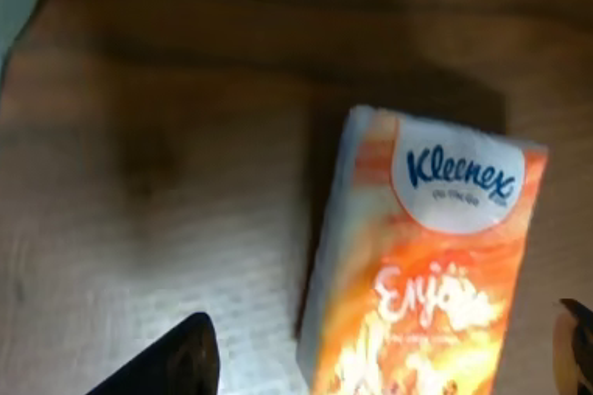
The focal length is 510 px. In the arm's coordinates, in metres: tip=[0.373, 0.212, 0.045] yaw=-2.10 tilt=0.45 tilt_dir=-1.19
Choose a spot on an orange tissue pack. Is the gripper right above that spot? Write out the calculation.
Orange tissue pack: pixel (424, 265)
Spot straight below the gripper: (348, 316)
Offset right in the image: about 0.017 m
Offset up in the image: about 0.011 m
Image right, in the arm's axes = (cos(yaw), sin(yaw)) = (cos(-2.10), sin(-2.10)) = (-0.505, -0.863)
Image up, in the arm's axes = (-sin(yaw), cos(yaw)) = (0.863, -0.505)
Move = offset right * image right + offset up * image up = 0.017 * (-0.505, -0.863) + 0.011 * (0.863, -0.505) = (0.001, -0.020) m
New position = tip + move = (0.373, 0.212) + (0.001, -0.020) = (0.374, 0.192) m
Length of the move = sqrt(0.001^2 + (-0.020)^2) = 0.02002 m
Lined up (within 0.02 m)? 0.02002 >= 0.02, so no
